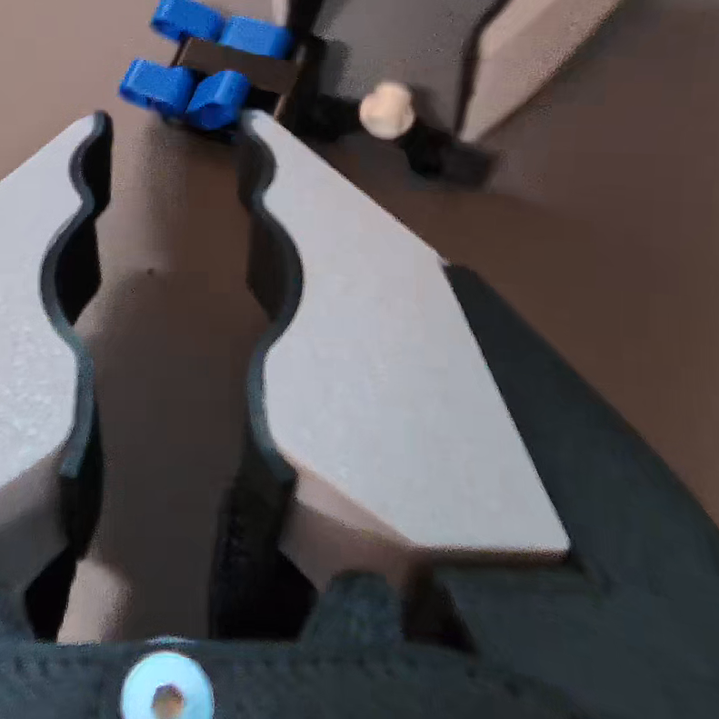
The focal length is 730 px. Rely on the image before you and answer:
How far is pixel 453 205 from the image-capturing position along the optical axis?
16.6 centimetres

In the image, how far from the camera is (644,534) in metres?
0.077

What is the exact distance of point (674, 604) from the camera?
7.3 cm

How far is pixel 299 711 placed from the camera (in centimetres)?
5.6

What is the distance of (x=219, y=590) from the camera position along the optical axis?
6.21 inches
